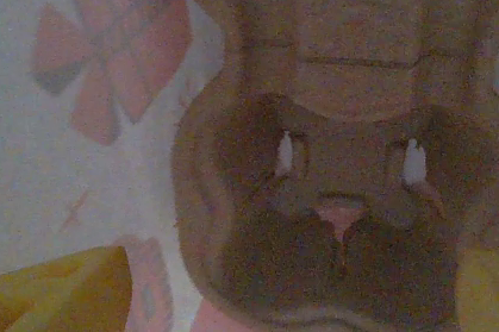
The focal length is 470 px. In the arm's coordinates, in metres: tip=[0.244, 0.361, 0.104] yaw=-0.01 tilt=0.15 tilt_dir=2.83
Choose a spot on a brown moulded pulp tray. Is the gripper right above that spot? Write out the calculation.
Brown moulded pulp tray: pixel (349, 117)
Where the gripper would land: (316, 154)
Offset right in the picture: about 0.009 m
Offset up in the picture: about 0.013 m
Picture right, in the arm's axes = (cos(yaw), sin(yaw)) = (cos(-0.01), sin(-0.01)) = (1.000, -0.010)
Picture up, in the arm's axes = (-sin(yaw), cos(yaw)) = (0.010, 1.000)
Move = offset right * picture right + offset up * picture up = 0.009 * (1.000, -0.010) + 0.013 * (0.010, 1.000) = (0.009, 0.013) m
Goal = tip + move = (0.244, 0.361) + (0.009, 0.013) = (0.253, 0.374) m
Length of the move = sqrt(0.009^2 + 0.013^2) = 0.016 m
Lined up (within 0.02 m)? 0.016 < 0.02, so yes
